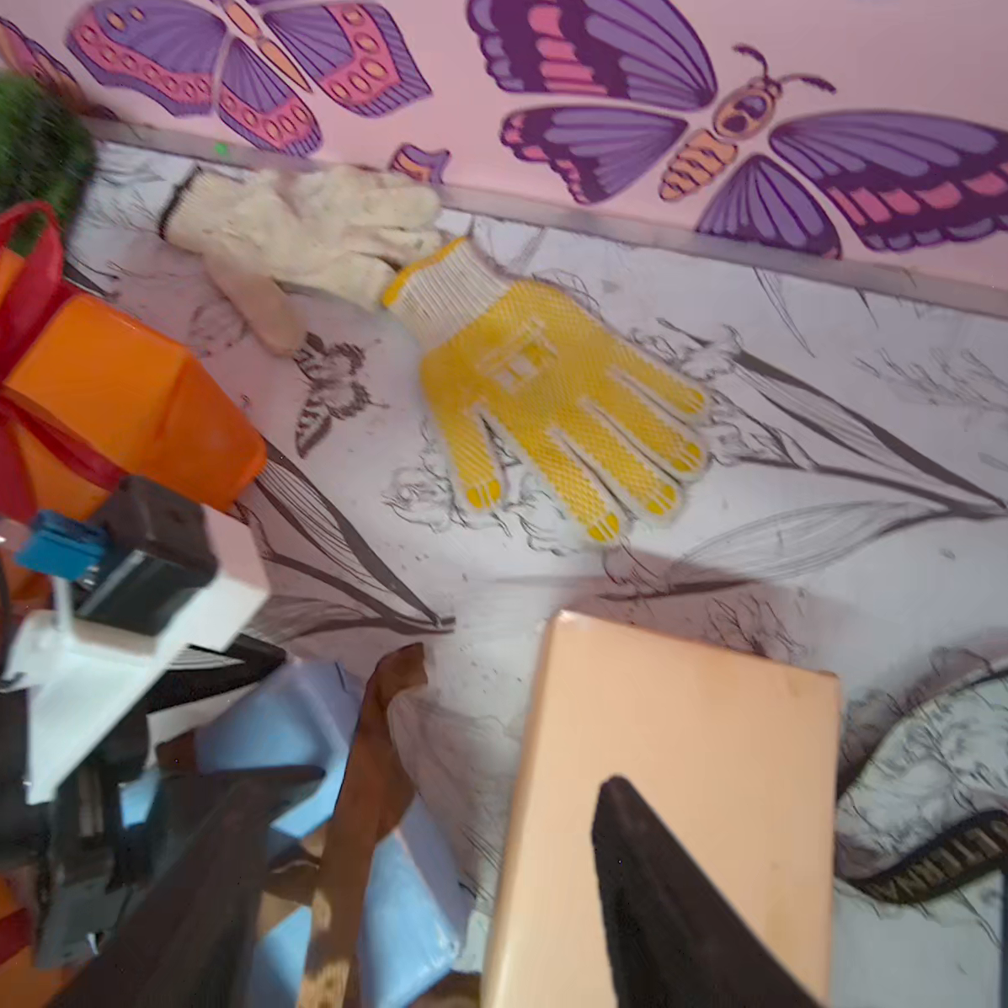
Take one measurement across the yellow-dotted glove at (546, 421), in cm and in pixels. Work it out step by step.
Real size: about 21.4 cm
Edge pixels: (398, 318), (674, 510)
Size in pixels = sqrt((674 - 398)^2 + (510 - 318)^2) = 336 px
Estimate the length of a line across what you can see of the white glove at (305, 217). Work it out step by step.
Real size: about 9.0 cm
Edge pixels: (286, 282), (320, 173)
Size in pixels = sqrt((320 - 286)^2 + (282 - 173)^2) = 114 px
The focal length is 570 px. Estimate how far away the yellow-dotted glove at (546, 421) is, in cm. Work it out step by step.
Depth = focal length * real size / size in pixels = 570 * 21.4 / 336 = 36.3 cm
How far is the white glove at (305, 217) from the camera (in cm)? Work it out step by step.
Depth = focal length * real size / size in pixels = 570 * 9.0 / 114 = 45.0 cm
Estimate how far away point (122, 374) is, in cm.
27.8
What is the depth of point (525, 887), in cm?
24.0
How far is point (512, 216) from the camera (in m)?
0.430
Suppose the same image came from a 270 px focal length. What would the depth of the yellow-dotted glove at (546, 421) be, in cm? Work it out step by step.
Depth = focal length * real size / size in pixels = 270 * 21.4 / 336 = 17.2 cm
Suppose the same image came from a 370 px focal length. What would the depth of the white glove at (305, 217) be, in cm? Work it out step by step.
Depth = focal length * real size / size in pixels = 370 * 9.0 / 114 = 29.2 cm
